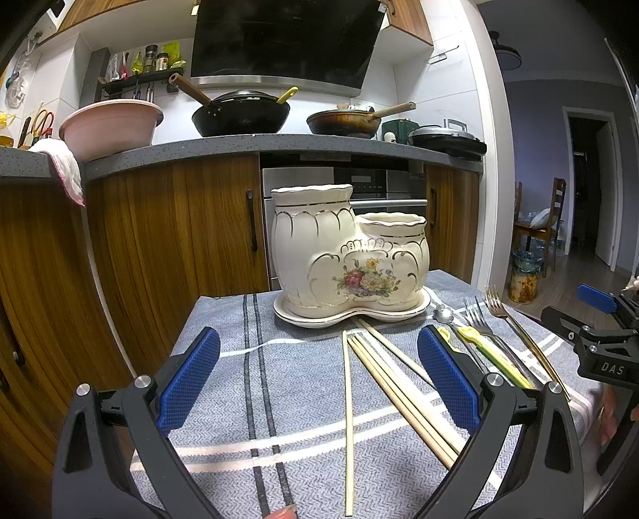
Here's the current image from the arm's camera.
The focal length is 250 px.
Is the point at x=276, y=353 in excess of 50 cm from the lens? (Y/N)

N.

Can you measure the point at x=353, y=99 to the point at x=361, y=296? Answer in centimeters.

134.8

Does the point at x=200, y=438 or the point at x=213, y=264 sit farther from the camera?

point at x=213, y=264

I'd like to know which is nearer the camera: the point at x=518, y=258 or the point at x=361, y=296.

point at x=361, y=296

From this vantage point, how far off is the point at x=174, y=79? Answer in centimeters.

40.2

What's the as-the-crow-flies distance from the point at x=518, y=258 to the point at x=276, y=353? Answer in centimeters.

160.1

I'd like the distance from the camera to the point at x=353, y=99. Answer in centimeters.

118.0

